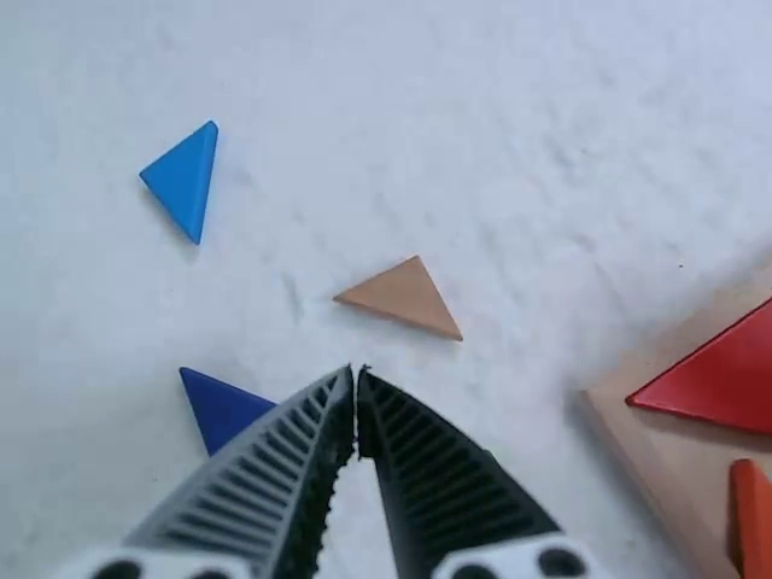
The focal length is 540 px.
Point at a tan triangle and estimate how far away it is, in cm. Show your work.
Location: (405, 299)
Edge pixels: (397, 320), (418, 255)
Size in pixels = sqrt((418 - 397)^2 + (320 - 255)^2) = 68 px
Real size: about 2.4 cm
Depth = focal length * real size / size in pixels = 540 * 2.4 / 68 = 19.1 cm
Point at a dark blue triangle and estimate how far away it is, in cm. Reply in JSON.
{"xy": [223, 405], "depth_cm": 18.3}
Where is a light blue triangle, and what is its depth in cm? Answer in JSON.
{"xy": [185, 177], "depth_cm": 19.7}
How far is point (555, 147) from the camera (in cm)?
20.9
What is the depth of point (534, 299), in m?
0.197
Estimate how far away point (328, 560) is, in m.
0.180
